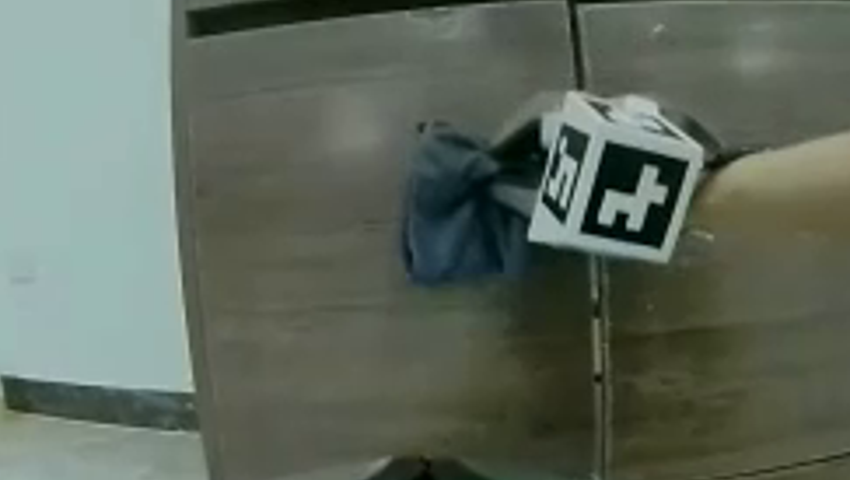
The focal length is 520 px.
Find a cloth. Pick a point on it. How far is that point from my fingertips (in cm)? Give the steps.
Where the fingertips would meet: at (443, 444), depth: about 11.0 cm
Cloth: at (456, 232), depth: about 42.7 cm
Ahead = object depth - fingertip depth = 42.7 - 11.0 = 31.7 cm
Right of the fingertips: about 3.2 cm
Down from the fingertips: about -2.8 cm
Distance = sqrt(ahead^2 + right^2 + down^2) = sqrt(31.7^2 + 3.2^2 + (-2.8)^2) = 32.0 cm
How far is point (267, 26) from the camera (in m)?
0.47
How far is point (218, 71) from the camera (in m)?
0.47
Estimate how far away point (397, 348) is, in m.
0.46
